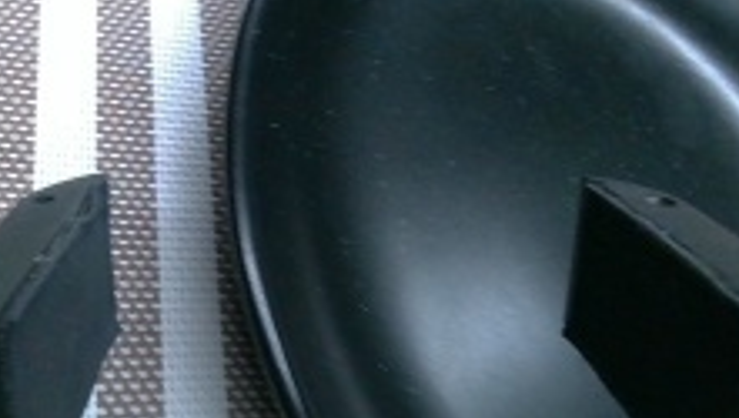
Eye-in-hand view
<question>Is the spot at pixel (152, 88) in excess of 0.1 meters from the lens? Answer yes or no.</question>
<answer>yes</answer>
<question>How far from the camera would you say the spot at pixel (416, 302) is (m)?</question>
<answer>0.150 meters</answer>
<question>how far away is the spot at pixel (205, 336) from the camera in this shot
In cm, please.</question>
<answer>13.0 centimeters</answer>
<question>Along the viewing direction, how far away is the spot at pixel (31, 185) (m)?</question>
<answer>0.124 meters</answer>
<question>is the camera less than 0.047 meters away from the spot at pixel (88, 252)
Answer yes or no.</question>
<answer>no</answer>
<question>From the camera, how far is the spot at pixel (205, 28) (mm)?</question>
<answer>157 millimeters</answer>
